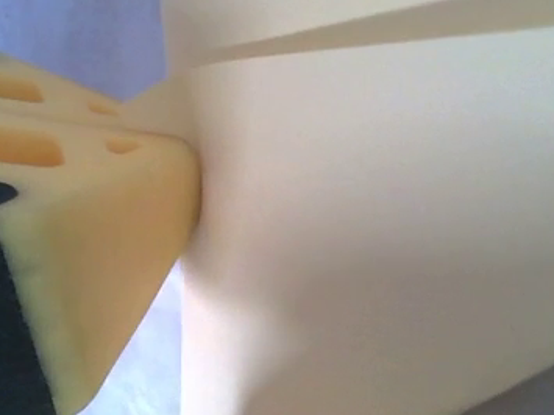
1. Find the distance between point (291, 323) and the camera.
8.9 centimeters
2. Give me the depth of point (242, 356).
9.8 centimeters
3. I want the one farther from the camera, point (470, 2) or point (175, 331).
Point (175, 331)
